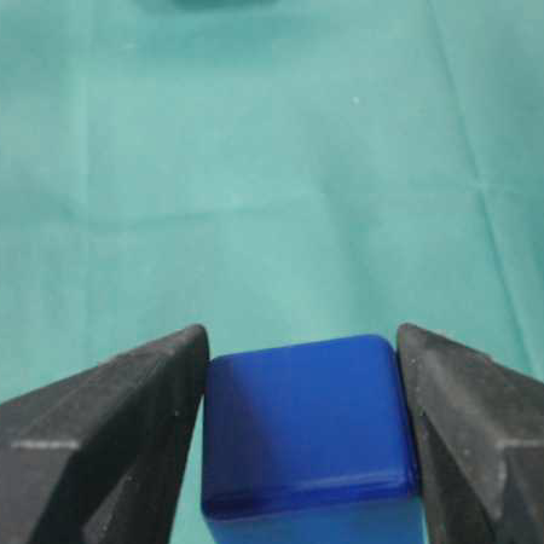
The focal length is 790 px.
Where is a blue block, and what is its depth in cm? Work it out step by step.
Pixel: (312, 441)
Endpoints: (202, 479), (413, 453)
Apparent span = sqrt((413 - 202)^2 + (479 - 453)^2) = 213 px
Real span ≈ 3.4 cm
Distance from the camera = focal length * real span / apparent span = 790 * 3.4 / 213 = 12.6 cm
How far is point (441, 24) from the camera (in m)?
0.500
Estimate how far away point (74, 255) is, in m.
0.436
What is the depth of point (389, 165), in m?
0.463
